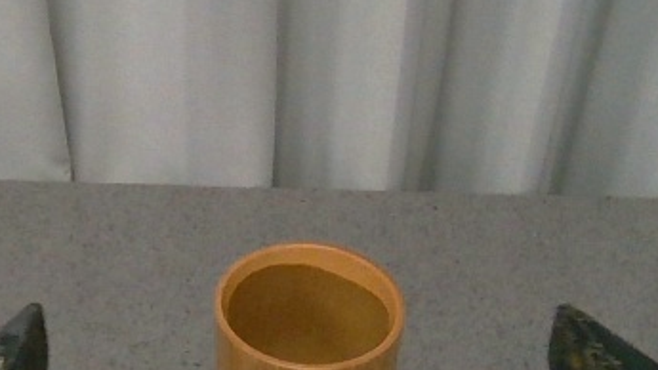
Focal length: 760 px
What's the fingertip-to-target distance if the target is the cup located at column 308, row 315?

~28.4 centimeters.

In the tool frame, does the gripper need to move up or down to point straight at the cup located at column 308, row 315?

Down.

